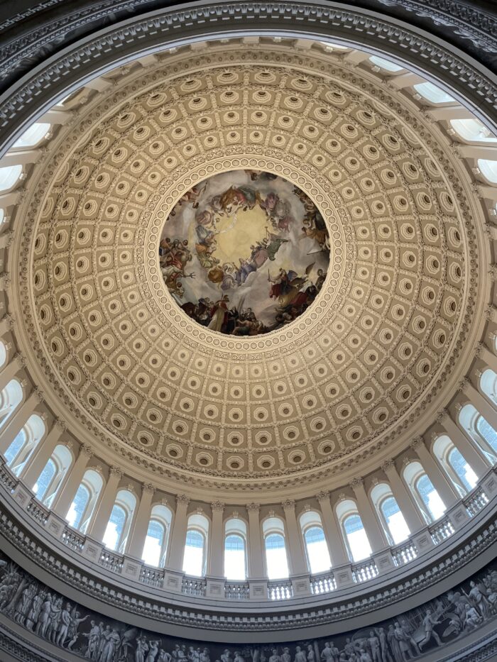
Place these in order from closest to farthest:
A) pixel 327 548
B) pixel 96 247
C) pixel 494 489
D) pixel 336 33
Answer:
1. pixel 336 33
2. pixel 494 489
3. pixel 327 548
4. pixel 96 247

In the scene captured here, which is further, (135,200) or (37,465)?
(135,200)

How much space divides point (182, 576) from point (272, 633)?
3824mm

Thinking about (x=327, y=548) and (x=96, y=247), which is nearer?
(x=327, y=548)

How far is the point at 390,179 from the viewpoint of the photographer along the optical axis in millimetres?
26219

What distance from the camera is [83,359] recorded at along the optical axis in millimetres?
26594

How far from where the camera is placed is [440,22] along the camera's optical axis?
10867 millimetres

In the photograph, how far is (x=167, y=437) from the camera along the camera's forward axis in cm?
2791

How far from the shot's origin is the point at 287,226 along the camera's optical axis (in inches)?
1211

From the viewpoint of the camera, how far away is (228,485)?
2617 cm

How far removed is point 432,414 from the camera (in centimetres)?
2406

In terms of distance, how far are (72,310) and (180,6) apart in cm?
1695

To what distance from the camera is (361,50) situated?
42.9 ft

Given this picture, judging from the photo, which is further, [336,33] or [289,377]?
[289,377]

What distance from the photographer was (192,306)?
1228 inches

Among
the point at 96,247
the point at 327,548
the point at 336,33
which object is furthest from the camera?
the point at 96,247

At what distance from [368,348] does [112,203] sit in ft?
46.7

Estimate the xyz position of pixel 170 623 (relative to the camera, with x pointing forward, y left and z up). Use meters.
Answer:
(19.00, 2.53, -9.54)

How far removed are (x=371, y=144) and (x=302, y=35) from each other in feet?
43.4

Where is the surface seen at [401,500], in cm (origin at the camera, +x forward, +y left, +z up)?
(2244, -589, -653)

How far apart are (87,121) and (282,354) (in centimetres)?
1519

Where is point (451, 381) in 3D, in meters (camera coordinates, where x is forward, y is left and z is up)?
(23.58, -8.23, -2.04)

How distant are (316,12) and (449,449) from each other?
16670mm
